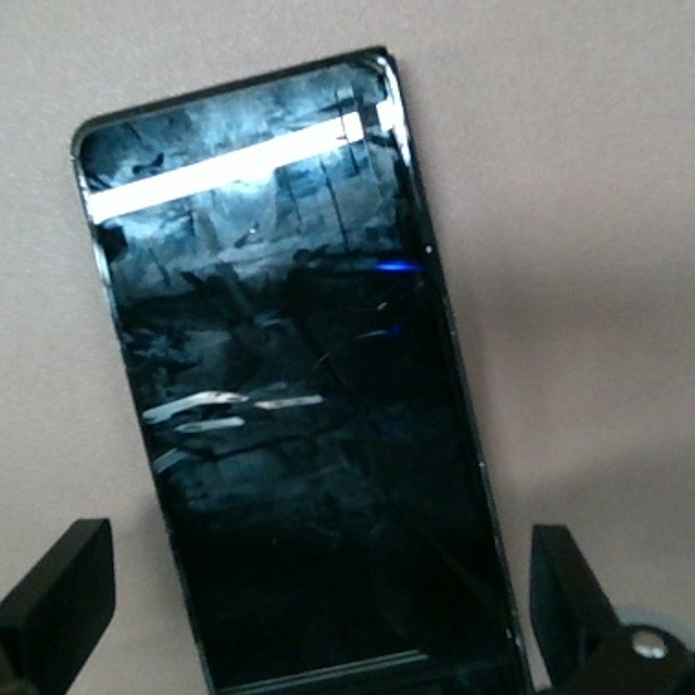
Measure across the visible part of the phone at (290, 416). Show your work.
Real size ≈ 6.8 cm
Edge pixels: (147, 448), (462, 378)
Size in pixels = √((462 − 147)² + (448 − 378)²) = 323 px
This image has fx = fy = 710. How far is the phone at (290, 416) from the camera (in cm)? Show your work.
Distance = focal length × real size / size in pixels = 710 × 6.8 / 323 = 14.9 cm
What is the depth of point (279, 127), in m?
0.142
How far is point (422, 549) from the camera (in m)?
0.150
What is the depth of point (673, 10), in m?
0.153
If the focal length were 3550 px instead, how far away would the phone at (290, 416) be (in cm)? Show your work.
Distance = focal length × real size / size in pixels = 3550 × 6.8 / 323 = 74.7 cm
